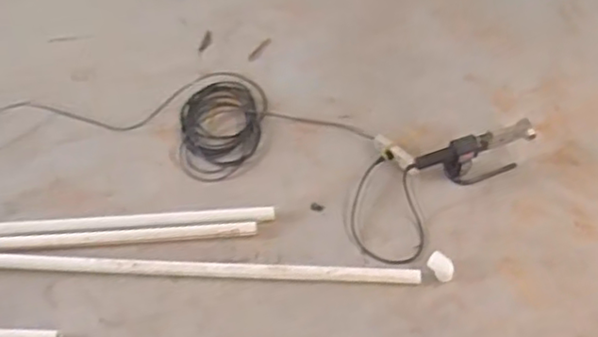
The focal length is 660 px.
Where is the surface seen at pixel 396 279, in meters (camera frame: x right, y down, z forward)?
(0.228, 0.258, 1.517)

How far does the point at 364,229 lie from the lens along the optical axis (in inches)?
64.29

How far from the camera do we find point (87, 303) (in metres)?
1.603

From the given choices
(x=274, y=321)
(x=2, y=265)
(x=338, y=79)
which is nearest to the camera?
(x=274, y=321)

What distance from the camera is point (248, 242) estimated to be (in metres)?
1.645

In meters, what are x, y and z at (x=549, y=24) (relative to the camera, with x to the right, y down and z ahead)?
(0.809, -0.466, 2.045)

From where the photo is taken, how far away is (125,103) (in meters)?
1.913

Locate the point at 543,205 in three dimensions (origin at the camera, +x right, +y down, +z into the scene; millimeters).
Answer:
(614, 93, 1598)

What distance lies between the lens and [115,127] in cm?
187.8

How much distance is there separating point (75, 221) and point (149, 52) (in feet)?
1.918

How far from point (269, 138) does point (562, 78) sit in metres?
0.872

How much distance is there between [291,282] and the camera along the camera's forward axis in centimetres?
154.3

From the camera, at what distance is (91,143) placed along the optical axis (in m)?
1.861

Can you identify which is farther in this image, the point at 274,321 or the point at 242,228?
the point at 242,228

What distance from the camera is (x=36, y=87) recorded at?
6.648 feet

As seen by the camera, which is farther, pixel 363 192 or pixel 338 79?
pixel 338 79

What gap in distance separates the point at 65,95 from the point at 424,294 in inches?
46.16

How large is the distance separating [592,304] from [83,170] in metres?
1.331

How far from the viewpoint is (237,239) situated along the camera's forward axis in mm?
1648

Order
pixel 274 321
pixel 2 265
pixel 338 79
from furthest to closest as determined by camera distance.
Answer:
pixel 338 79 → pixel 2 265 → pixel 274 321

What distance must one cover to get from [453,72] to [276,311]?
828mm

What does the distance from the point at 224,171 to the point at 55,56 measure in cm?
73.5

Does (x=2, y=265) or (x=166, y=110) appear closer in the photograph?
(x=2, y=265)
